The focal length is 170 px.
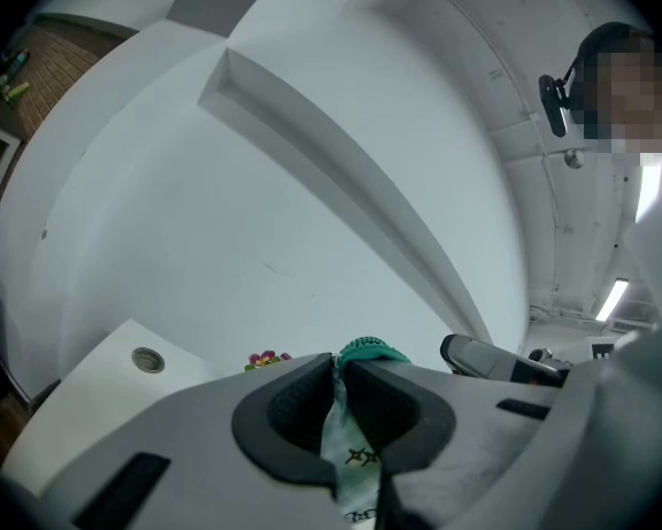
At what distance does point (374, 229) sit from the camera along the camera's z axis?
69.1 cm

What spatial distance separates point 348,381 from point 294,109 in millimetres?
688

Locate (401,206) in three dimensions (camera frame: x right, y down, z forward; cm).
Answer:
(26.1, -21.9, 59.7)

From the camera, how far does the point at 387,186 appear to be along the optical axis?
21.83 inches

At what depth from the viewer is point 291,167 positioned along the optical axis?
1.780 ft

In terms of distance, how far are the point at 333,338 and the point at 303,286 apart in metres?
0.24

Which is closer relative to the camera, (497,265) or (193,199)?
(193,199)

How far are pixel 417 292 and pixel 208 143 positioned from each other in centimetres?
106.9

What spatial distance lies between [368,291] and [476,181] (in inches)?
38.62

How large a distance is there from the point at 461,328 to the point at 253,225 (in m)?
1.48

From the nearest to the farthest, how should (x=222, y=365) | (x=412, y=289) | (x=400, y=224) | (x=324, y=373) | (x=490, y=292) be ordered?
(x=324, y=373) → (x=222, y=365) → (x=400, y=224) → (x=412, y=289) → (x=490, y=292)

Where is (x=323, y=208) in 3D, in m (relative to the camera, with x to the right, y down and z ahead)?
(-0.027, -0.200, 0.598)

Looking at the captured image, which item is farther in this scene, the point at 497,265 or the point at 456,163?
the point at 497,265

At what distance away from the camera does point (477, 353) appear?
10.5cm

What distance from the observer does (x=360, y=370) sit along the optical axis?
3.36 inches

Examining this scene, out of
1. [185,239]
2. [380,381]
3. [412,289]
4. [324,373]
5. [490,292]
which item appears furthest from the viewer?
[490,292]

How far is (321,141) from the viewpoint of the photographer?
534 millimetres

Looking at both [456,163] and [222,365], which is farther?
[456,163]

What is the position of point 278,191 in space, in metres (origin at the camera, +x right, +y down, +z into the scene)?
(-0.171, -0.240, 0.532)

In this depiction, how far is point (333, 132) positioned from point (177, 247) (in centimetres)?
58.7

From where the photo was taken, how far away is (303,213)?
571 millimetres

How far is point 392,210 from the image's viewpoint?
0.65m

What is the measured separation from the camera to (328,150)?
55.3cm
